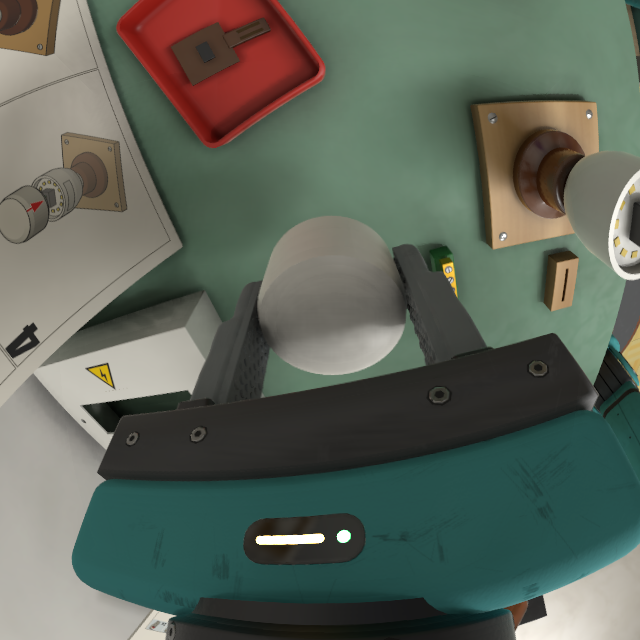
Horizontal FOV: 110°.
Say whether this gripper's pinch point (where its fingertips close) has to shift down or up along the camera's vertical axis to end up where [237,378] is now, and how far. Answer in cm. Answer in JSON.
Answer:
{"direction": "down", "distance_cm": 3.6}

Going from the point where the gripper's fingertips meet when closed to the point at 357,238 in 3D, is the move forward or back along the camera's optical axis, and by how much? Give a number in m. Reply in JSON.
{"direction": "back", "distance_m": 0.031}

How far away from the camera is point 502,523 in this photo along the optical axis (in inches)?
1.38

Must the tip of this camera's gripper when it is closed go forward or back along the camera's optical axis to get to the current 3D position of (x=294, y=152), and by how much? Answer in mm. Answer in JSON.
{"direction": "forward", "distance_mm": 35}

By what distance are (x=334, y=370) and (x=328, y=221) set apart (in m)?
0.061

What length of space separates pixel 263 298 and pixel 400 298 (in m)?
0.050

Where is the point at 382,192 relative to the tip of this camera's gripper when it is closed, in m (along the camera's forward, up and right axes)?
(0.050, 0.064, 0.035)

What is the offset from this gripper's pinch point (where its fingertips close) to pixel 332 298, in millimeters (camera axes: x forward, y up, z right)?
(-37, -10, -1)

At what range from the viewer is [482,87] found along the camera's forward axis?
155 millimetres

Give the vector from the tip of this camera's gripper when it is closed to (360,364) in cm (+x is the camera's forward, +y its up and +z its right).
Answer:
(-1.9, -3.6, 1.1)

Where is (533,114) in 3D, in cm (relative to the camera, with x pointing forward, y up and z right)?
(15.1, 12.9, 13.4)

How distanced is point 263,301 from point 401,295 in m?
0.050

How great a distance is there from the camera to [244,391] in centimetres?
10.4

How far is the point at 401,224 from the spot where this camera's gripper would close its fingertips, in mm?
92

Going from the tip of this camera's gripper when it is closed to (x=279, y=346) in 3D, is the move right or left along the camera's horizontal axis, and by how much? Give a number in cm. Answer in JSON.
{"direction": "left", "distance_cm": 2.1}

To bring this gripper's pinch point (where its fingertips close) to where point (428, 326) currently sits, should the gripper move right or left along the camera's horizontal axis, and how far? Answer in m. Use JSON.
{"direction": "right", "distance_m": 0.026}

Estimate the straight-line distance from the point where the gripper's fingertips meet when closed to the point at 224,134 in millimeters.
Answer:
116

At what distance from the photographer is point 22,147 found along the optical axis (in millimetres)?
112

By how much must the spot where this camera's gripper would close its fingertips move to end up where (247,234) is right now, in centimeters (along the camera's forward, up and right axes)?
(6.8, 4.1, -5.5)

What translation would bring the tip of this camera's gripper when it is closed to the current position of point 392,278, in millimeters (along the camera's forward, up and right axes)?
(-37, -3, 20)
